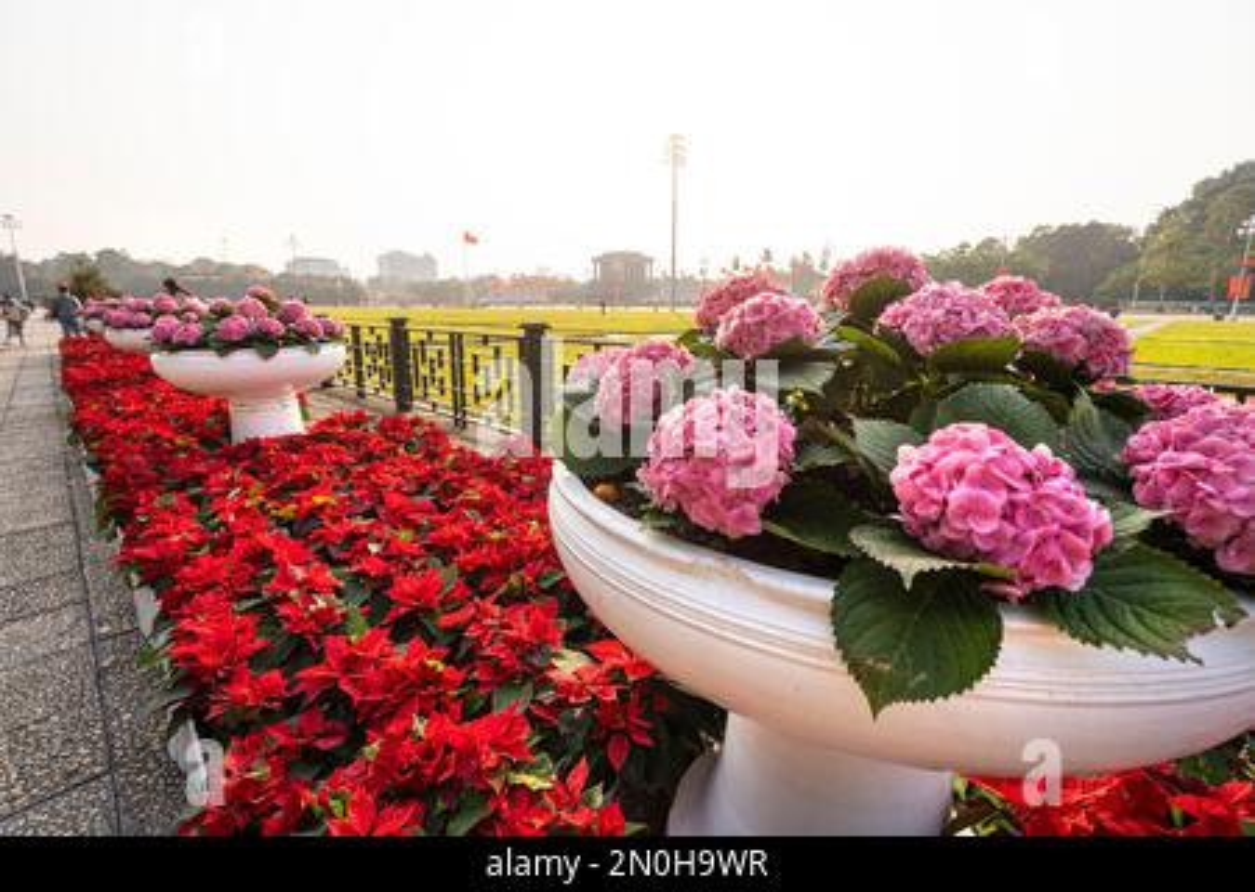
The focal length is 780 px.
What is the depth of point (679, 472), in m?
0.741
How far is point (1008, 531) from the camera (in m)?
0.643
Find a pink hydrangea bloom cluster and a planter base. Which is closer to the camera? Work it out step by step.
Pink hydrangea bloom cluster: pixel (999, 505), depth ≈ 64.2 cm
Planter base: pixel (804, 793), depth ≈ 94.1 cm
Comparison: 64.2 < 94.1
Closer: pink hydrangea bloom cluster
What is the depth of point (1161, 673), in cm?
64.6
